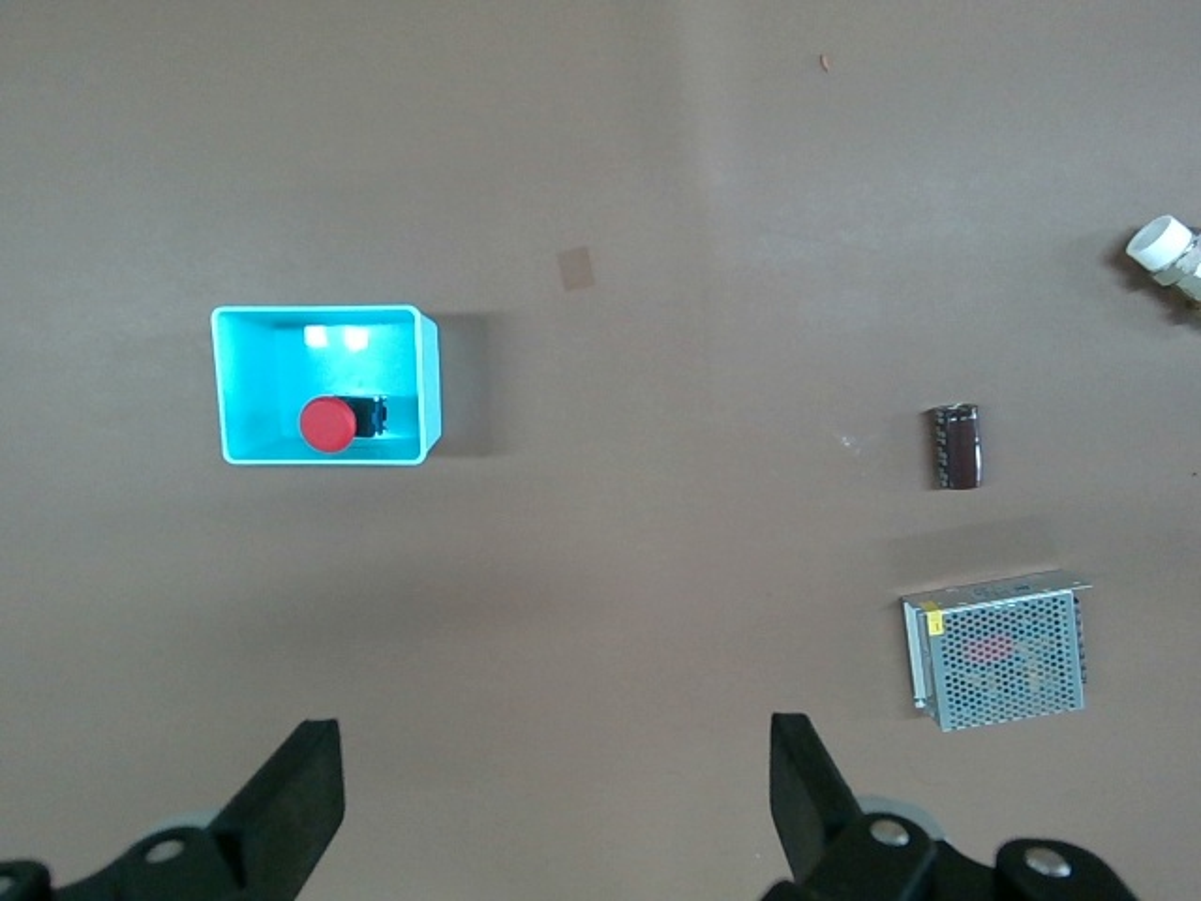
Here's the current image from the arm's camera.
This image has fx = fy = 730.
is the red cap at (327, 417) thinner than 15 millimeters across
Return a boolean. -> False
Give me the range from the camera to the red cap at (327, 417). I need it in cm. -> 49.4 centimeters
